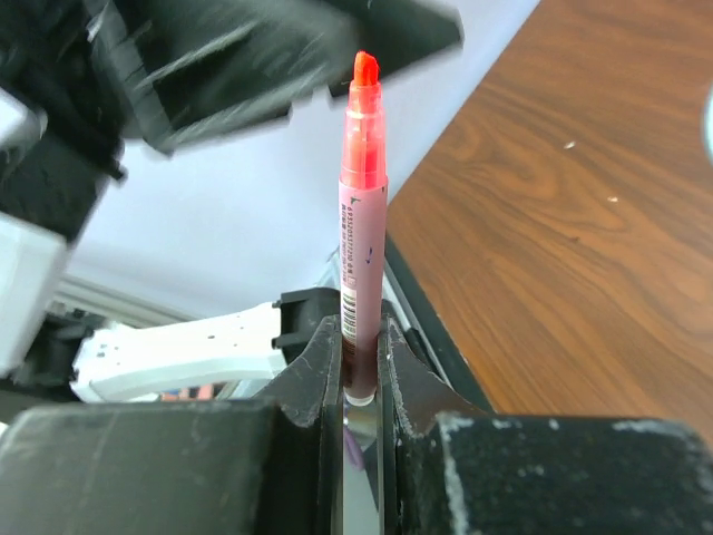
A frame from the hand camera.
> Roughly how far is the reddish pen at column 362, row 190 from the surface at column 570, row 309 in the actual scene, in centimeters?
31.4 centimeters
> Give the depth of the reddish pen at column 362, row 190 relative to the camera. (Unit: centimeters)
9.4 centimeters
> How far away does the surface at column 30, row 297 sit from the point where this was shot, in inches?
12.2 inches
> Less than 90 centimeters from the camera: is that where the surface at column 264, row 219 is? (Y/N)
Y
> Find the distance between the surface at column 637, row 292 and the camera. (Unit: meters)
0.317 meters
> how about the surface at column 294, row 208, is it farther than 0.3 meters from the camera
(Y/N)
Y
